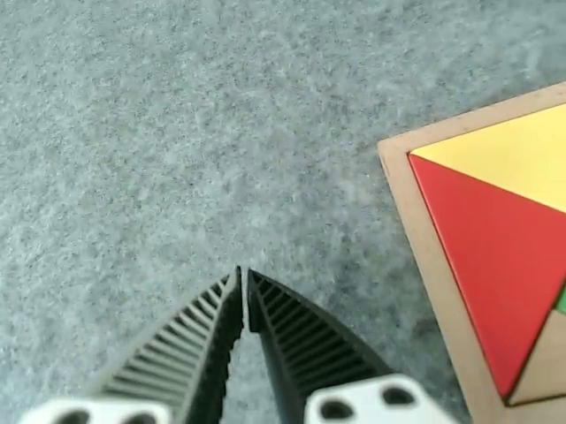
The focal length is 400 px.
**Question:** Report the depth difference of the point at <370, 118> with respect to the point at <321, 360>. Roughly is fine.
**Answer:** about 0.08 meters

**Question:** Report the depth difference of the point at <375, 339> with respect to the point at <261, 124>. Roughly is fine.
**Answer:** about -0.04 meters

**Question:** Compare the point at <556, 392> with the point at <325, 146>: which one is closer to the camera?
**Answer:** the point at <556, 392>

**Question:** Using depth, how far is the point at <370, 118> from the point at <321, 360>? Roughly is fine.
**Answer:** about 0.12 meters

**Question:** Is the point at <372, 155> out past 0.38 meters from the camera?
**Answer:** no

